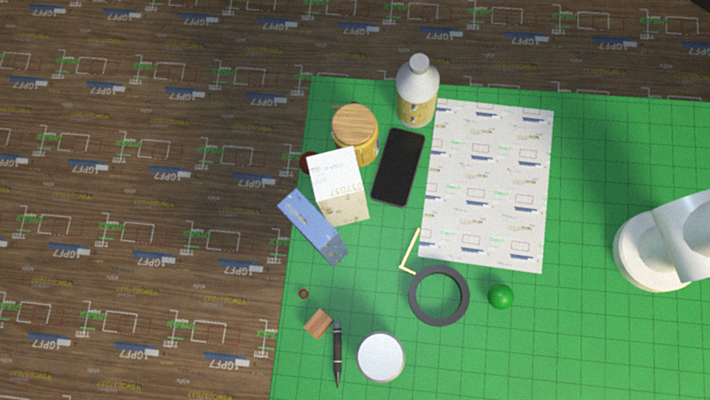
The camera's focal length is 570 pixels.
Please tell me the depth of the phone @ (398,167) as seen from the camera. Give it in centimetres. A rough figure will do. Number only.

101

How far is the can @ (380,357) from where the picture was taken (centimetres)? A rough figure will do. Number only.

84

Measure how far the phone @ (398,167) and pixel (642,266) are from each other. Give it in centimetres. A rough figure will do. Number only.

43

